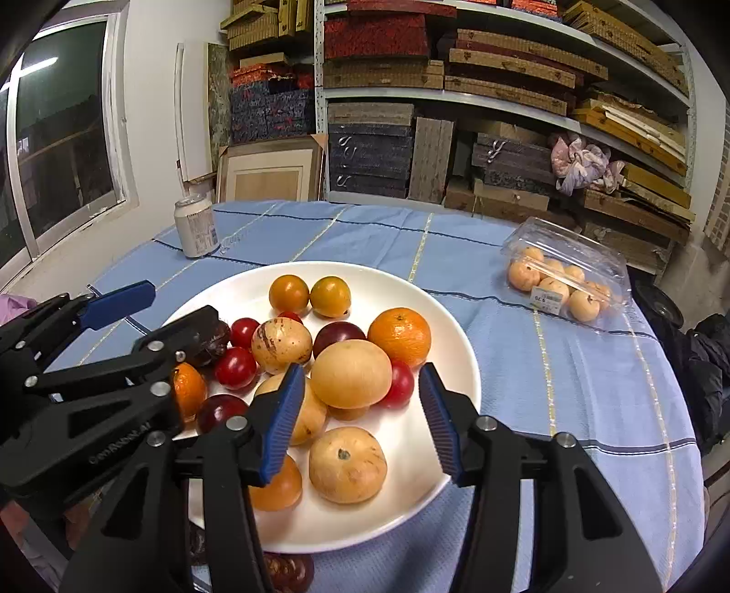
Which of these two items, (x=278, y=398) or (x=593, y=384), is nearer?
(x=278, y=398)

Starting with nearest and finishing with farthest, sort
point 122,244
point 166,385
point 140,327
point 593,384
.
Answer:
1. point 166,385
2. point 593,384
3. point 140,327
4. point 122,244

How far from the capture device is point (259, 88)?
3.718 ft

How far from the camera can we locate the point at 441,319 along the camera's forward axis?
22.3 centimetres

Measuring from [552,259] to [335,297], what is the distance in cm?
28.1

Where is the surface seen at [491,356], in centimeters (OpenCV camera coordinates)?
(11.8, 5.1, 23.1)

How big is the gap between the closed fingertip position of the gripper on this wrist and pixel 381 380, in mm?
27

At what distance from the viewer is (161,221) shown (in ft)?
3.73

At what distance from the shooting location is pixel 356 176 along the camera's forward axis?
125.0cm

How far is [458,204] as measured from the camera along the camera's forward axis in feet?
3.75

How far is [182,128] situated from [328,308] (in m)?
1.49

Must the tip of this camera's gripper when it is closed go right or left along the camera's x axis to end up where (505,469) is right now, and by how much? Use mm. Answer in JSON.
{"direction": "right", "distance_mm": 34}

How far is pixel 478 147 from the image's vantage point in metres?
0.99

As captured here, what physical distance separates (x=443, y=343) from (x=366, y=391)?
0.09 m

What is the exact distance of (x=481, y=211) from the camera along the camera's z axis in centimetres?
109.9

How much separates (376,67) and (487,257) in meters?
1.05

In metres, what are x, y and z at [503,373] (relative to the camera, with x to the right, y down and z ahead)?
(0.123, 0.064, 0.215)

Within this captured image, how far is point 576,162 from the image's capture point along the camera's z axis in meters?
0.77

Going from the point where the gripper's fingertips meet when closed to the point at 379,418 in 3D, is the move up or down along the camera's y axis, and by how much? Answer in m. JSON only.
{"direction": "down", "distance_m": 0.045}

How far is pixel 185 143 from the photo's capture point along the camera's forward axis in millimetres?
1087

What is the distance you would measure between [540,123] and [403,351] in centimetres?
135.5

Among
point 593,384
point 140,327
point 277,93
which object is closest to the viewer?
point 593,384

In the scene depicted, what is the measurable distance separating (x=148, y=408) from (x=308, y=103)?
148.2 cm

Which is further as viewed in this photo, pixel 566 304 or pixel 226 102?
pixel 226 102

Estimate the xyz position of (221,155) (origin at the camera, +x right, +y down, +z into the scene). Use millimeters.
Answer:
(-777, -809, 1273)

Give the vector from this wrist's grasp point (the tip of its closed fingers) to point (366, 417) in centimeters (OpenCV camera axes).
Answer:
(0.3, 4.5, 5.3)

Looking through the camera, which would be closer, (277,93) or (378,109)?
(378,109)
